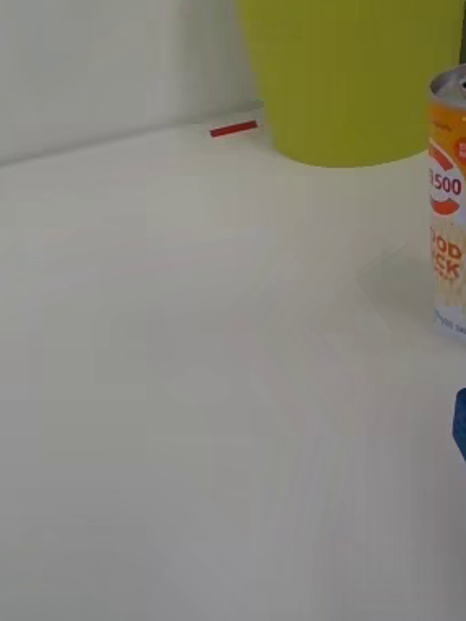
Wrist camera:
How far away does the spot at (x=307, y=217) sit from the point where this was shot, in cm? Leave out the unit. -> 45.5
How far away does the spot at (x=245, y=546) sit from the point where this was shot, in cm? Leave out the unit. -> 26.1
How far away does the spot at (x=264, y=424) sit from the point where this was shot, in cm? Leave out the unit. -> 31.2
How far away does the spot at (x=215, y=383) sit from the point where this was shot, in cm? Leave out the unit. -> 34.1
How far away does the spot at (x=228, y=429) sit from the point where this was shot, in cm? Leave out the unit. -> 31.4
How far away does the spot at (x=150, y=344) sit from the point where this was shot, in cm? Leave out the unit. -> 37.8
